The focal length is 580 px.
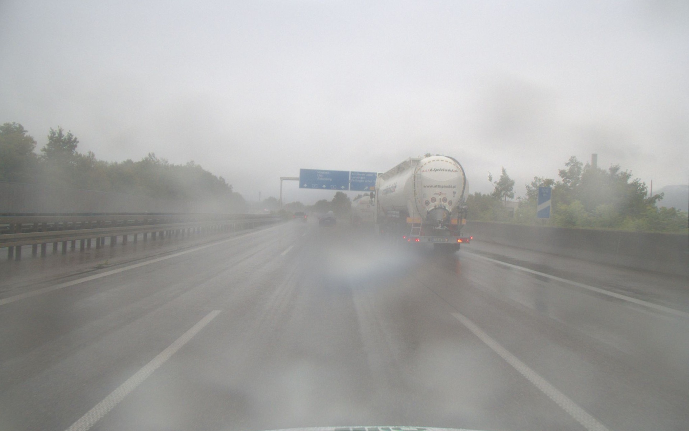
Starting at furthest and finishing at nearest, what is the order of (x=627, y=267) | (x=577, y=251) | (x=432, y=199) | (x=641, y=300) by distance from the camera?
(x=577, y=251)
(x=432, y=199)
(x=627, y=267)
(x=641, y=300)

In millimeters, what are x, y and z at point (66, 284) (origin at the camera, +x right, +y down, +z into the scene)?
(-5813, 1420, 11883)

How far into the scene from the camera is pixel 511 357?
20.5 ft

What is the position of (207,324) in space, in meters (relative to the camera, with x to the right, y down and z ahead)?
(-1.97, 1.49, 8.05)

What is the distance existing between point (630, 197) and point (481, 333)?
34055mm

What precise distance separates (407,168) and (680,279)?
12.0 m

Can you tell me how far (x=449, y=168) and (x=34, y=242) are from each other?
1346 centimetres

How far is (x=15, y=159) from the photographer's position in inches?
452

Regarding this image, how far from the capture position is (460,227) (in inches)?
852

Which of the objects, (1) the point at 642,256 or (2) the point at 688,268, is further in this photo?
(1) the point at 642,256

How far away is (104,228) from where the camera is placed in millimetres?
23337

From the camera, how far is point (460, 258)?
835 inches

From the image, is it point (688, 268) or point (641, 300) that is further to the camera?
point (688, 268)

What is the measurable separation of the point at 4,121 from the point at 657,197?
36842mm

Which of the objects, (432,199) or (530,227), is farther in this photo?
(530,227)

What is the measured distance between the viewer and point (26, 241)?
15.1 m

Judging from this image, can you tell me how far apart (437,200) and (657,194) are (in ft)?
75.4

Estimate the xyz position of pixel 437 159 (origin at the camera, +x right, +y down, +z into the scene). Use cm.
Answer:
(321, -184, 2119)

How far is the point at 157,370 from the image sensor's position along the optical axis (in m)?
5.56

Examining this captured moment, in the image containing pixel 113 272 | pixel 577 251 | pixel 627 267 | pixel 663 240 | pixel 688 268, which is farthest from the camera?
pixel 577 251

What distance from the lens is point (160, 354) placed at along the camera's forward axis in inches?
246

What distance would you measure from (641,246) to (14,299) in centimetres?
1748

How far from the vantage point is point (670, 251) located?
1692cm
